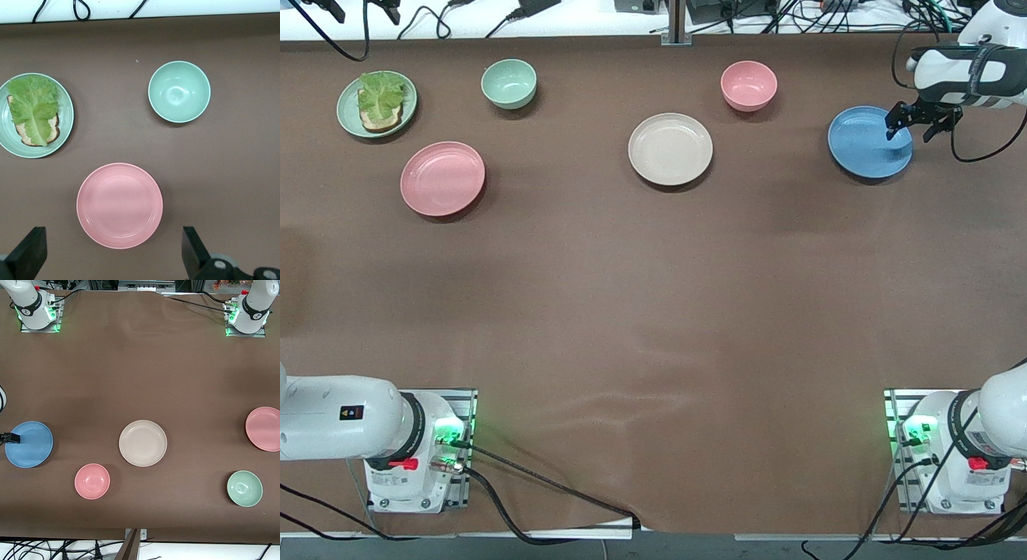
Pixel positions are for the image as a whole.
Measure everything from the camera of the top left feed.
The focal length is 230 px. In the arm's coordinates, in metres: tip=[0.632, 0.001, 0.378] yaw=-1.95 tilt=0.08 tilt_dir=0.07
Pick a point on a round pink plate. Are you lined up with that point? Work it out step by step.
Round pink plate: pixel (120, 206)
Where the gripper would land: (131, 169)
Error right in the picture ≈ -0.027 m
Error up in the picture ≈ -0.088 m
Picture right, in the arm's axes = (cos(yaw), sin(yaw)) = (cos(-1.95), sin(-1.95)) = (-0.370, -0.929)
Picture up, in the arm's axes = (-sin(yaw), cos(yaw)) = (0.929, -0.370)
Move = error right * picture right + error up * picture up = -0.027 * (-0.370, -0.929) + (-0.088) * (0.929, -0.370) = (-0.072, 0.058) m
New position = tip + move = (0.632, 0.001) + (-0.072, 0.058) = (0.560, 0.059) m
Length of the move = sqrt((-0.072)^2 + 0.058^2) = 0.092 m
Lined up (within 0.02 m)? 0.092 >= 0.02, so no
